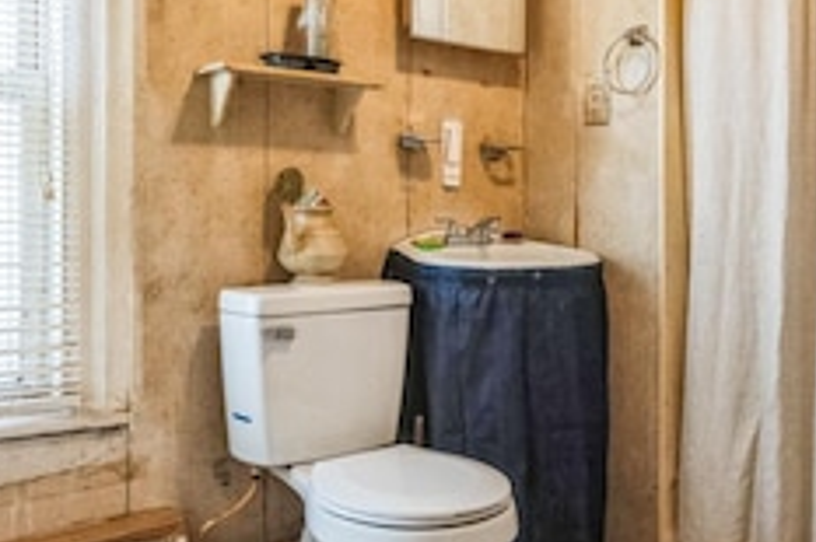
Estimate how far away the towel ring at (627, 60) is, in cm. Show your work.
Edge pixels: (633, 25), (633, 98)
True size ~ 19.6 cm
Apparent size = 98 - 25 = 73 px
Focal length ~ 840 px
Depth = focal length * true size / apparent size = 840 * 19.6 / 73 = 225.5 cm
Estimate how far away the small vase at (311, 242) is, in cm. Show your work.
Edge pixels: (311, 206), (311, 280)
True size ~ 17.6 cm
Apparent size = 280 - 206 = 74 px
Depth = focal length * true size / apparent size = 840 * 17.6 / 74 = 199.8 cm
